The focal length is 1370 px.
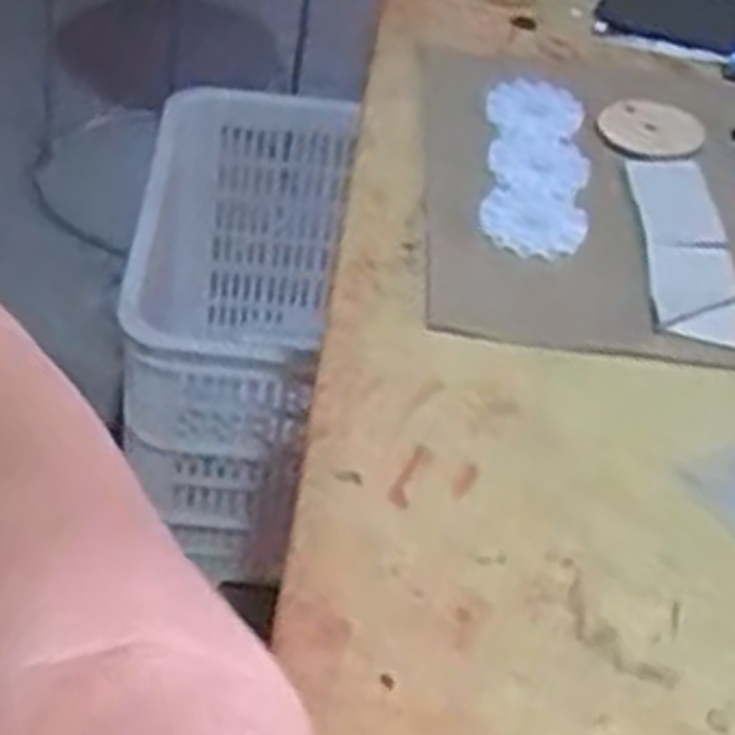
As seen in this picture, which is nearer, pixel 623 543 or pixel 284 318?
pixel 623 543

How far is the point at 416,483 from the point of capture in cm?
41.7

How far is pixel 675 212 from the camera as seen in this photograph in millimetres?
551

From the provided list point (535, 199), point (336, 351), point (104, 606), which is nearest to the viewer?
point (104, 606)

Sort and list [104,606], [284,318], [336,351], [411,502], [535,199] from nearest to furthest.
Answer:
[104,606]
[411,502]
[336,351]
[535,199]
[284,318]

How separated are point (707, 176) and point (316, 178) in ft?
2.968

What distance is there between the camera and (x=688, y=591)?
1.317 ft

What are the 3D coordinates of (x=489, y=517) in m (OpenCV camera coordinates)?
(0.036, 0.045, 0.414)

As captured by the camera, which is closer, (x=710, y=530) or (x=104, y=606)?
(x=104, y=606)

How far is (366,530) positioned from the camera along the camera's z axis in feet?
1.308

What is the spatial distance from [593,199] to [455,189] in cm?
5.4

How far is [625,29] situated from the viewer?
667 mm

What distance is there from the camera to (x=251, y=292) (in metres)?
1.584

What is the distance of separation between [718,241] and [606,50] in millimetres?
150

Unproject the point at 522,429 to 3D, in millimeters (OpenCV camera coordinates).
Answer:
(49, 20, 449)

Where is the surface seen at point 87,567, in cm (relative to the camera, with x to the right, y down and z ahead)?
(-4.1, 2.9, 19.7)

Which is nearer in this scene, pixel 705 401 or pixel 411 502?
pixel 411 502

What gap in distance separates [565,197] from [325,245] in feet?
3.187

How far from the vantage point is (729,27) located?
2.134ft

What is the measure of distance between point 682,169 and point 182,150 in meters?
0.994

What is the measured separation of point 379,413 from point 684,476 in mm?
96

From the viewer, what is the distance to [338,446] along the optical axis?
423 mm

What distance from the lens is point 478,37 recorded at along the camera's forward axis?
0.649 metres
